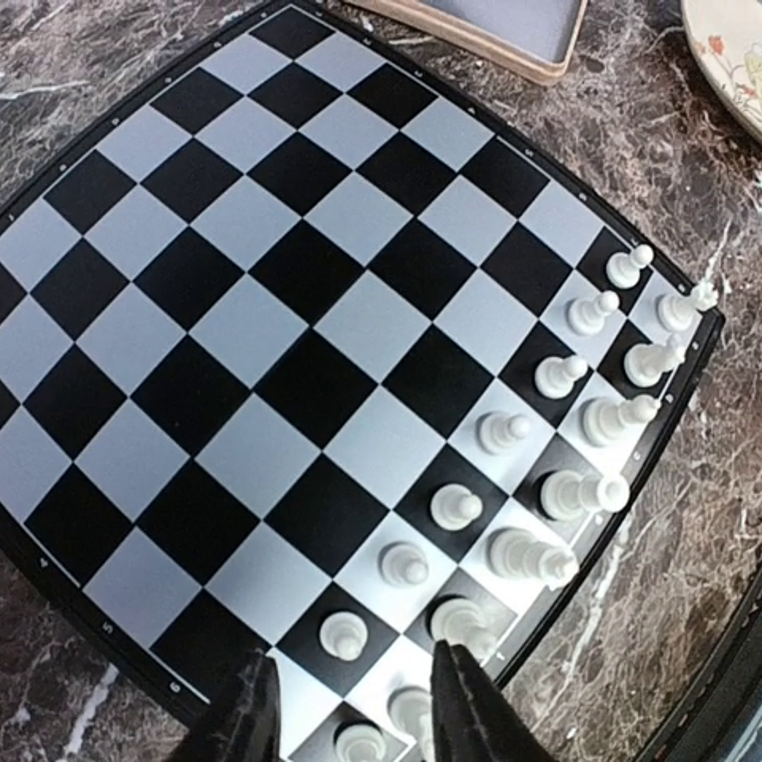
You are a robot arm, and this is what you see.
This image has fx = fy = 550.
[request] Should the end effector go left or right so it's aligned with the board at (200, 377)?
[reply] Left
[request] Relative to my fingertips, how far to the side is the white pawn at (556, 377)? Roughly is fine.
[reply] Right 7 centimetres
[request] Which direction, up or down in its own view, must the hand go to point right at the white pawn at (556, 377)?
[reply] Up
